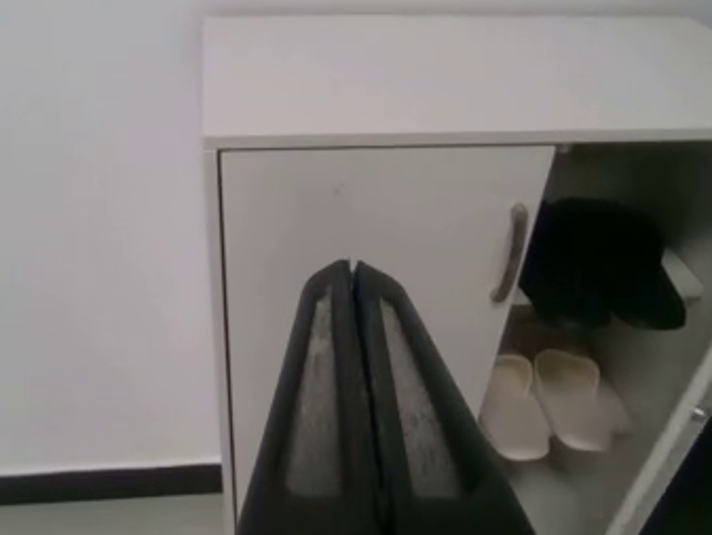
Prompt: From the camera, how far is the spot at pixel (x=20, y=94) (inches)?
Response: 30.5

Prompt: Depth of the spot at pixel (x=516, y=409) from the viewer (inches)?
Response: 37.6

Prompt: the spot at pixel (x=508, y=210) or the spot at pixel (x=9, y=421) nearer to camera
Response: spot at pixel (x=508, y=210)

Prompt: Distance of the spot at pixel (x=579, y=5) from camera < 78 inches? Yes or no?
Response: Yes.

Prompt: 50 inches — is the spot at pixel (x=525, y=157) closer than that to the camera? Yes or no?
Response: Yes.

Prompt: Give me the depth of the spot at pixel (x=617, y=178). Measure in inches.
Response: 39.5

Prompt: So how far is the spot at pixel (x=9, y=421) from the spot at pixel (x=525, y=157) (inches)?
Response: 35.9

